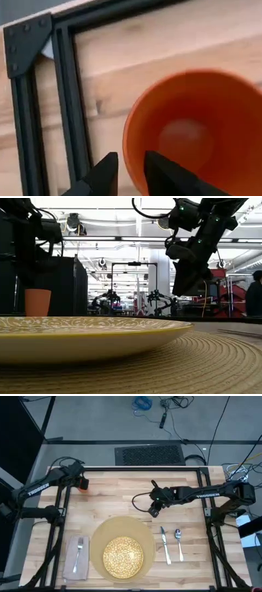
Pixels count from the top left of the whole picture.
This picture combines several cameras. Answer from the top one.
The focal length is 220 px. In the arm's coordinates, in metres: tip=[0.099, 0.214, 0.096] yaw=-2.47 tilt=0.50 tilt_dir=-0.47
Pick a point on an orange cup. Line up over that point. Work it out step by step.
Orange cup: pixel (205, 134)
Spot straight below the gripper: (147, 153)
Offset right in the image ≈ 0.051 m
Offset up in the image ≈ 0.017 m
Image right, in the arm's axes = (cos(yaw), sin(yaw)) = (cos(-2.47), sin(-2.47)) = (-0.783, -0.622)
Image up, in the arm's axes = (-sin(yaw), cos(yaw)) = (0.622, -0.783)
Move = offset right × image right + offset up × image up = 0.051 × (-0.783, -0.622) + 0.017 × (0.622, -0.783) = (-0.029, -0.045) m
Target = tip + move = (0.099, 0.214) + (-0.029, -0.045) = (0.070, 0.169) m
Distance to move = √((-0.029)² + (-0.045)²) = 0.054 m
Lined up to begin with (within 0.02 m)? 0.054 ≥ 0.02, so no
